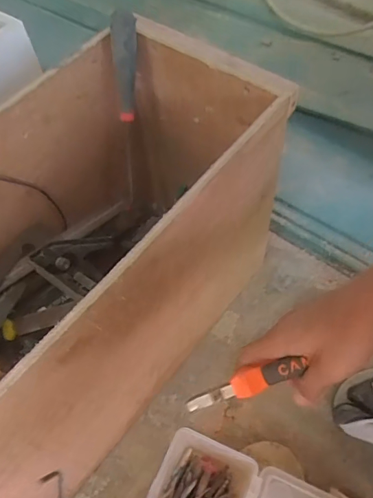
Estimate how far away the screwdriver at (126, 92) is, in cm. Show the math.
Opposite edges: (127, 10), (127, 206)
True size parallel to the image plane ≈ 22.6 cm
Size in the image = 206 - 10 = 196 px
Focal length ≈ 440 px
Depth = focal length * true size / size in the image = 440 * 22.6 / 196 = 50.7 cm
